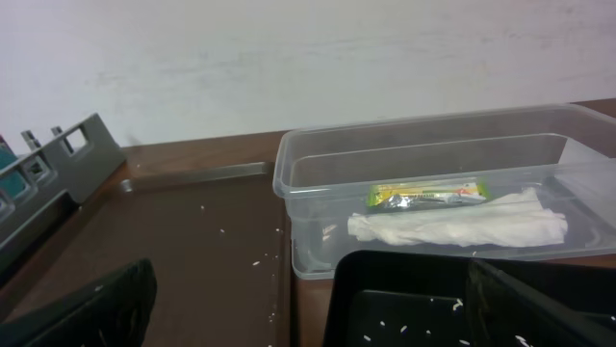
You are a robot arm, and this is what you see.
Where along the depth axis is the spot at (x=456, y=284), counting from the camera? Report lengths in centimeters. 26.3 cm
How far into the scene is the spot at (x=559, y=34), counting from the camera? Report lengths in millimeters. 545 mm
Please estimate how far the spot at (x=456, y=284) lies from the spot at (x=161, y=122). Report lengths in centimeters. 59.2 cm
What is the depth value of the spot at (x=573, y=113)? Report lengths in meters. 0.329 m
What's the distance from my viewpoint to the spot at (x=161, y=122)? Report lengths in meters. 0.631 m
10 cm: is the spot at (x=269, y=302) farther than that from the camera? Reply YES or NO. YES
